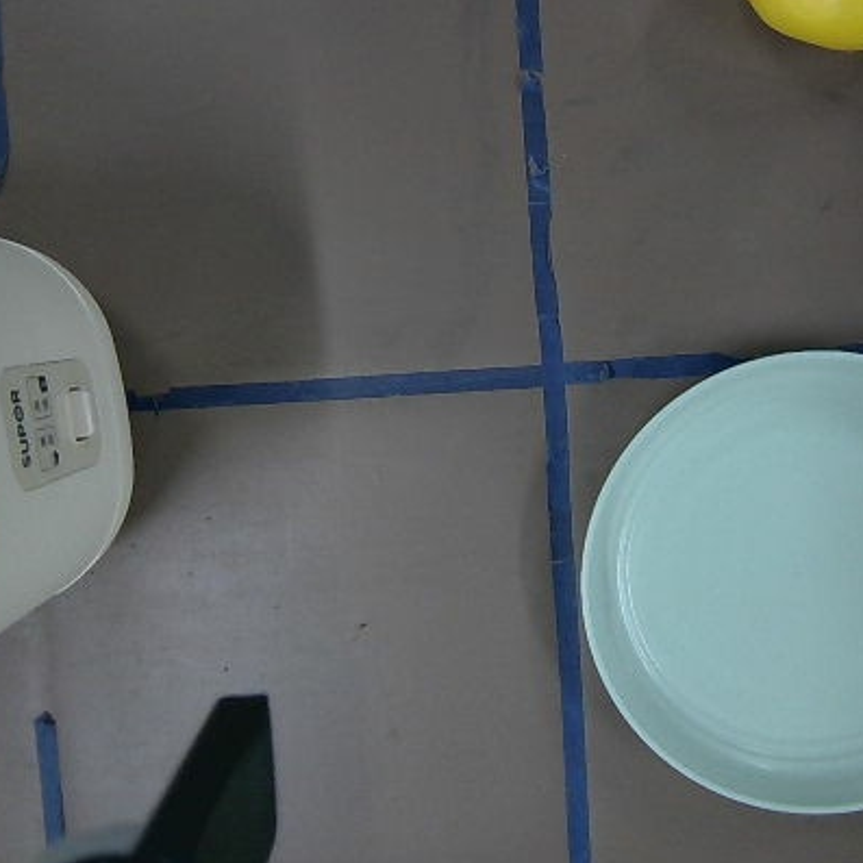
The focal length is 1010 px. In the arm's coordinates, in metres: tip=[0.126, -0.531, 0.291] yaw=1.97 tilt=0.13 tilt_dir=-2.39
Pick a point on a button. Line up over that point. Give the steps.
Button: at (81, 414)
Going straight down, the gripper lands at: (557, 478)
Gap right in the picture: about -0.183 m
Gap up in the picture: about 0.037 m
Picture right, in the arm's axes = (cos(yaw), sin(yaw)) = (cos(1.97), sin(1.97)) = (-0.389, 0.921)
Picture up, in the arm's axes = (-sin(yaw), cos(yaw)) = (-0.921, -0.389)
Move = gap right * picture right + gap up * picture up = -0.183 * (-0.389, 0.921) + 0.037 * (-0.921, -0.389) = (0.037, -0.183) m
Target = tip + move = (0.126, -0.531) + (0.037, -0.183) = (0.163, -0.714) m
Length of the move = sqrt(0.037^2 + (-0.183)^2) = 0.187 m
Lined up before moving (within 0.02 m)? 0.187 >= 0.02, so no
